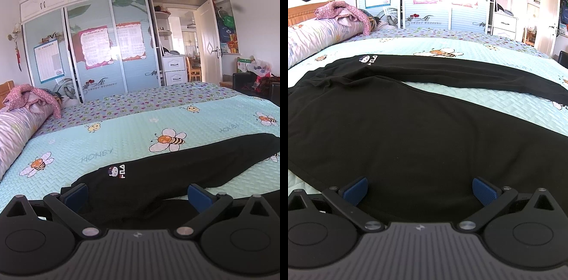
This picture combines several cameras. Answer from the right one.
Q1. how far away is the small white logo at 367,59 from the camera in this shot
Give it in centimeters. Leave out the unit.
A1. 41.2

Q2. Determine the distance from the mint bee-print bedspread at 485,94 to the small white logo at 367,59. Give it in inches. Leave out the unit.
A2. 14.0

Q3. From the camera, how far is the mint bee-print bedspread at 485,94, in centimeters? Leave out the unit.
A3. 27.5

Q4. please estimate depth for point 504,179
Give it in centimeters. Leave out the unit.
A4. 14.2

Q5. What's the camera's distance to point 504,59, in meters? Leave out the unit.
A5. 0.512

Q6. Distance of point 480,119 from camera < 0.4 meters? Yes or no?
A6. yes

